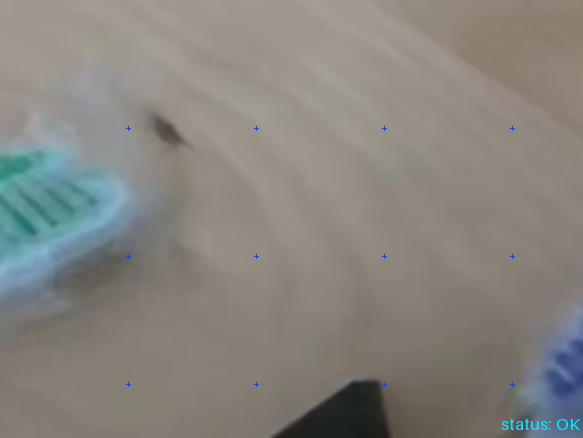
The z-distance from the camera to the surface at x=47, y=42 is 11.6 cm.
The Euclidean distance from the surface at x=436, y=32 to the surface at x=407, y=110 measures 1.2 cm.
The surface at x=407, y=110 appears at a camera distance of 10.7 cm.
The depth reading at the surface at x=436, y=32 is 10.9 cm.
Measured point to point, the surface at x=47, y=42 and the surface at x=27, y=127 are 1.2 cm apart.
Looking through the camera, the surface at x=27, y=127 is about 11.4 cm away.
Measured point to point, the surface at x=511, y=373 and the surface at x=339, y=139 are 3.9 cm apart.
